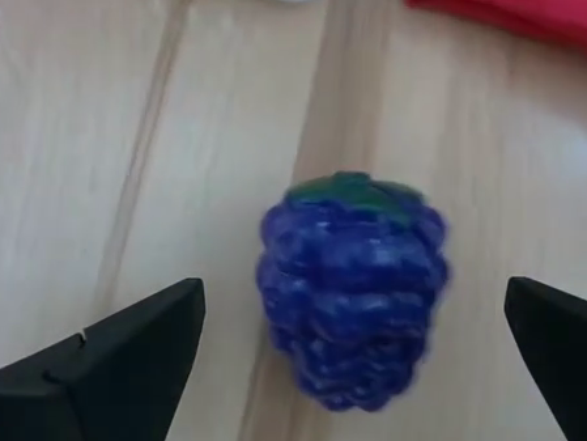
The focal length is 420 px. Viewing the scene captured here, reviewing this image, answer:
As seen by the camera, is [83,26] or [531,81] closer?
[83,26]

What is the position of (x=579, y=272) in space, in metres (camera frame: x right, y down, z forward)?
(0.105, 0.019, 0.148)

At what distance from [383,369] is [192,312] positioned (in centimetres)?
4.7

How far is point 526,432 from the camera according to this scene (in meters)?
0.139

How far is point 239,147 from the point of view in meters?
0.131

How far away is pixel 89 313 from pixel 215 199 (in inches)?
1.84

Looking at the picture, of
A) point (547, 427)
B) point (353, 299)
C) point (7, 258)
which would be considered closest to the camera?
point (353, 299)

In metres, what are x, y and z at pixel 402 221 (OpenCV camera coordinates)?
(0.024, 0.000, 0.091)

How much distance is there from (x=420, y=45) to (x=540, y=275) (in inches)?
3.62

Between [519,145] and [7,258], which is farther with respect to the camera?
[519,145]

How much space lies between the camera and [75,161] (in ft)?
0.404

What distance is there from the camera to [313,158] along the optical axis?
135 millimetres

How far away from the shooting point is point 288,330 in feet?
0.323

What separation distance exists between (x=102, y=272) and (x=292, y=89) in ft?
0.258

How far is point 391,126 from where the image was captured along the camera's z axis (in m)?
0.140

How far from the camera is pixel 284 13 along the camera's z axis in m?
0.137

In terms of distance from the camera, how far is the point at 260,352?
0.127 meters

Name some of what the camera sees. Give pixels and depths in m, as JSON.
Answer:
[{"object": "dark purple roundish berry", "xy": [353, 288], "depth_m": 0.089}]
